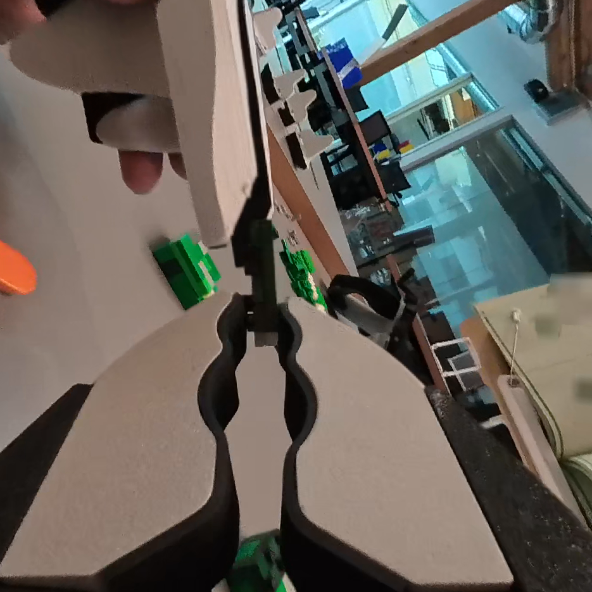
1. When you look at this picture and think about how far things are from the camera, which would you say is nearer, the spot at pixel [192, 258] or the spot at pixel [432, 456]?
The spot at pixel [432, 456], by the look of it.
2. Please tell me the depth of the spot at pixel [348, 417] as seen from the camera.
Depth: 8.7 cm.
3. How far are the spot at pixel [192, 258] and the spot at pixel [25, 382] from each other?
I'd say 13.1 cm.
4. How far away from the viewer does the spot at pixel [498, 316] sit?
The camera is 57.8 cm from the spot at pixel [498, 316].
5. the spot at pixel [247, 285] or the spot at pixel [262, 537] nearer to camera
The nearer one is the spot at pixel [262, 537].
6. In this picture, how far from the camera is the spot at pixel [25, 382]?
About 14.8 cm.
